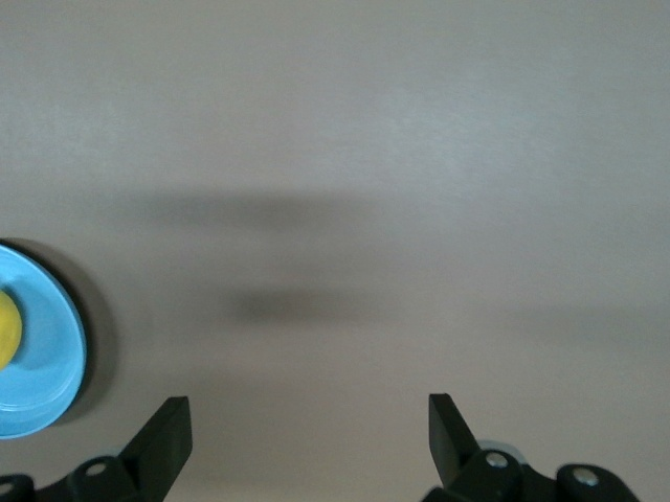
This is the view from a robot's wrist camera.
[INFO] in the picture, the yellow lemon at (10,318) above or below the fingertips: above
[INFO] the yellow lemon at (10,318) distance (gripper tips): 35 centimetres
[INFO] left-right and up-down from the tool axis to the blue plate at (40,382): 28 centimetres left, 10 centimetres down
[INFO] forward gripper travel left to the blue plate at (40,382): 23 centimetres
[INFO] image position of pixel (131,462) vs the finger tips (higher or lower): lower
